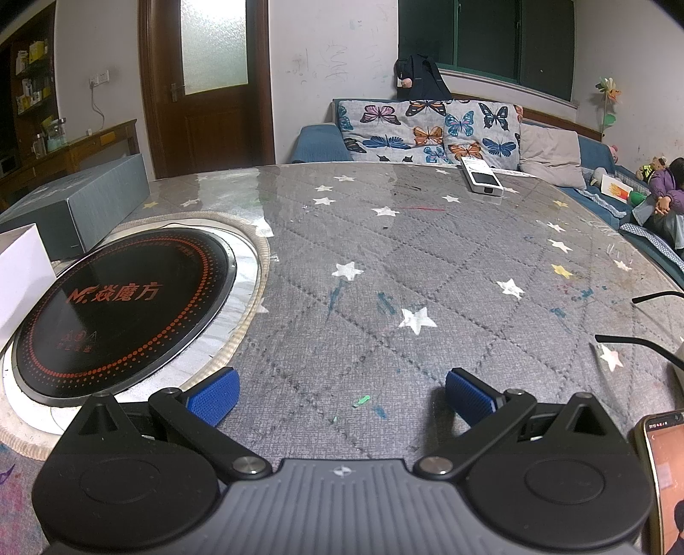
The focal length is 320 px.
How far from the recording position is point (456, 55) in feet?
6.64

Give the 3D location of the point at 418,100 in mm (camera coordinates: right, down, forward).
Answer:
(428, -1094, 1507)

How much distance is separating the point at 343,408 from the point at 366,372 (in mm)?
24

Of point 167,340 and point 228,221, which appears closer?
point 167,340

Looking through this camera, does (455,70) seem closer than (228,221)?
No

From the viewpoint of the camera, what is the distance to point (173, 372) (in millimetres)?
163

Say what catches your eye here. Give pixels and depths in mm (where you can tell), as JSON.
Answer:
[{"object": "white box", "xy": [19, 273]}, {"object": "round black induction cooktop", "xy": [124, 308], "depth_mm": 208}, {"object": "grey-blue box", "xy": [86, 205], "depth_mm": 267}, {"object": "person", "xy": [667, 197]}, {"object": "phone", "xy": [663, 474]}, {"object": "sofa", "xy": [428, 128], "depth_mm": 1560}]

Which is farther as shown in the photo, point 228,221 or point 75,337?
point 228,221

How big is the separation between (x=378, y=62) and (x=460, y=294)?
1.95 metres

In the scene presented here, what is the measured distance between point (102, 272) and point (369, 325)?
0.27 metres

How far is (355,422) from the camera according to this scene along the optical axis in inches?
5.42

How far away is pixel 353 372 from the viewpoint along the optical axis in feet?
0.53

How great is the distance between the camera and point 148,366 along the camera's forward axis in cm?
16.5

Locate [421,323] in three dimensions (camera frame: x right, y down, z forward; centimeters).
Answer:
(4.8, 1.7, 18.9)

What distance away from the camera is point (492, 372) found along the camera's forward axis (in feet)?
0.52

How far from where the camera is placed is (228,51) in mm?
1590

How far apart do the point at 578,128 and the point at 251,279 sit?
3.08m

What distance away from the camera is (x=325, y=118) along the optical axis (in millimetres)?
1752
